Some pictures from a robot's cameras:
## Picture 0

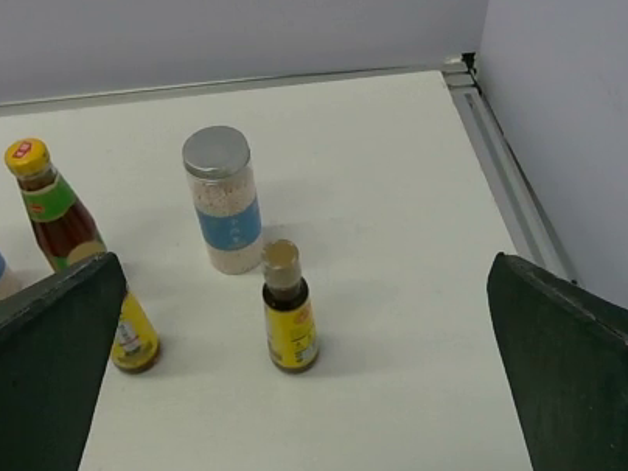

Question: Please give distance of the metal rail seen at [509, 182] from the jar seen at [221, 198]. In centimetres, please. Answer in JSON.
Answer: {"result_cm": 35}

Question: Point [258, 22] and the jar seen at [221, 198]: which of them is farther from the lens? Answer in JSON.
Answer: {"result": "point [258, 22]"}

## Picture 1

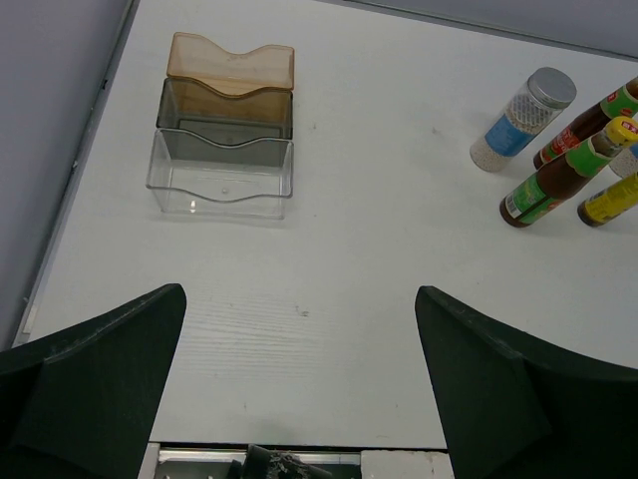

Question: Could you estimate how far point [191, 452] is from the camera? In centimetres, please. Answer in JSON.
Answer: {"result_cm": 38}

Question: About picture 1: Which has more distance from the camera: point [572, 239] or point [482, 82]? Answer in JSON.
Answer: {"result": "point [482, 82]"}

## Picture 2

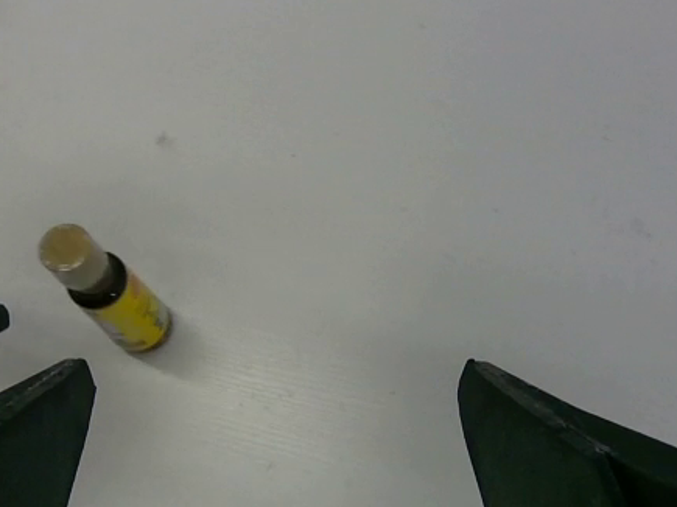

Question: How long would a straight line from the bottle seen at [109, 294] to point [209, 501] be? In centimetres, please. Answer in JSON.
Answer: {"result_cm": 16}

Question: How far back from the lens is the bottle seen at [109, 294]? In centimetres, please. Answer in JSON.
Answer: {"result_cm": 34}

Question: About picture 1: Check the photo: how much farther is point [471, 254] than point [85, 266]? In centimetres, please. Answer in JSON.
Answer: {"result_cm": 8}

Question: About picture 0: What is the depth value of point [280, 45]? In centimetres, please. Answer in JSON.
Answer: {"result_cm": 83}

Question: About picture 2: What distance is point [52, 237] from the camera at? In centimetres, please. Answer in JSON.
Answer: {"result_cm": 30}

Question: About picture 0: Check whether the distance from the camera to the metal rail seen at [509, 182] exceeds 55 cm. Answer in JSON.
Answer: {"result": true}

